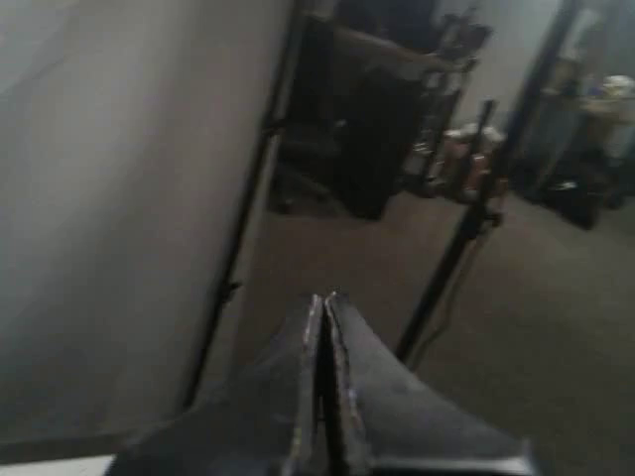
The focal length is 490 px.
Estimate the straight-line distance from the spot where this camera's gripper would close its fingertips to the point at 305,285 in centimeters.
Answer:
243.6

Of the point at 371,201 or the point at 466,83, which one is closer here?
the point at 466,83

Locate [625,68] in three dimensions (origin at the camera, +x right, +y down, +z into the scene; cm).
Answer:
(220.7, -106.8, 352.6)

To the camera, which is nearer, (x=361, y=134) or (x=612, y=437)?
(x=612, y=437)

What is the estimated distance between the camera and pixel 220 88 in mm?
885

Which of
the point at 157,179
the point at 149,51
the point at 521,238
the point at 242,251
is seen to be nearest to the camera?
the point at 149,51

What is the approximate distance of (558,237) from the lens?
383.1cm

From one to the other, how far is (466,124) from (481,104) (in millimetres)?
140

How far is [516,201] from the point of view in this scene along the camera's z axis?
4093mm

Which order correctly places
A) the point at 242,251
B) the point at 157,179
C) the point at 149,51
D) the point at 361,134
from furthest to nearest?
the point at 361,134 > the point at 242,251 > the point at 157,179 > the point at 149,51

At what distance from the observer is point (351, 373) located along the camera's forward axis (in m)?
0.08

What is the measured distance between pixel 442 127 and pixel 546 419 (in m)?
1.68

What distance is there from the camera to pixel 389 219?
3.53m

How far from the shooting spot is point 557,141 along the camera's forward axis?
3913 millimetres

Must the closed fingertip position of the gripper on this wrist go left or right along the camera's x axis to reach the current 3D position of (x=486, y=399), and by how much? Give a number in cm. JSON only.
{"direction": "right", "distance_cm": 73.2}

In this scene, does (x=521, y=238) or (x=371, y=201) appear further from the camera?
(x=521, y=238)

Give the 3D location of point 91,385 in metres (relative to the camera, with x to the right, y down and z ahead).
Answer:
(-0.485, 0.361, 1.066)

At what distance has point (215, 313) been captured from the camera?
3.672 feet

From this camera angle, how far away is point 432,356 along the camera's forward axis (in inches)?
88.97

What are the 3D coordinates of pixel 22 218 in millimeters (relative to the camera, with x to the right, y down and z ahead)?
(-495, 1, 831)

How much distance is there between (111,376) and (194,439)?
1.16 metres

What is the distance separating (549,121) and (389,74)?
1.74 metres

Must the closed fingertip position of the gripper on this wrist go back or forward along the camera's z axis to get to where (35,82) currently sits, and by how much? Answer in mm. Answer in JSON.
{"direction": "forward", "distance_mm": 624}

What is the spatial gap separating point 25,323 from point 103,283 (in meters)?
0.15

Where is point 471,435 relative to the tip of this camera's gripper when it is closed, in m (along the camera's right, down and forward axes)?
(0.017, -0.008, -0.062)

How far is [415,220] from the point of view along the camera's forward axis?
3563 millimetres

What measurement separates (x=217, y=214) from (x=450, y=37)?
2.22 meters
